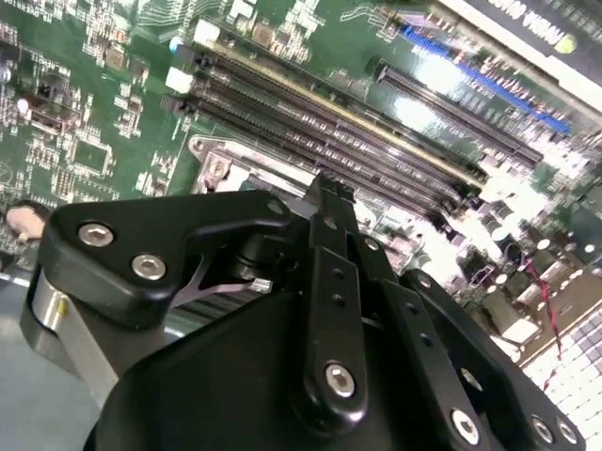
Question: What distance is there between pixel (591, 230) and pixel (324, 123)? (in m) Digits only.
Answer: 0.153

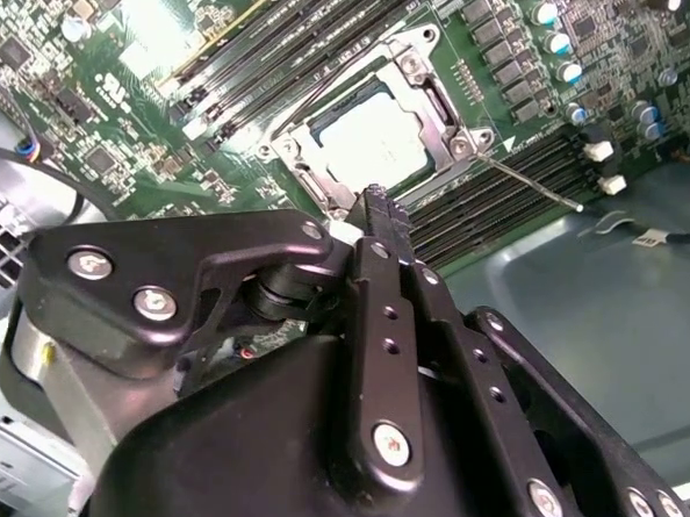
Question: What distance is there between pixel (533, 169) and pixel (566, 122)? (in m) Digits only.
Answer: 0.026

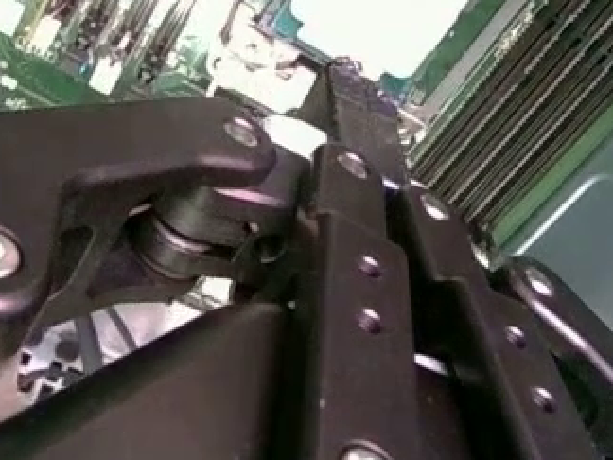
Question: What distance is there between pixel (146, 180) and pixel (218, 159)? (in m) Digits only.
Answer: 0.012

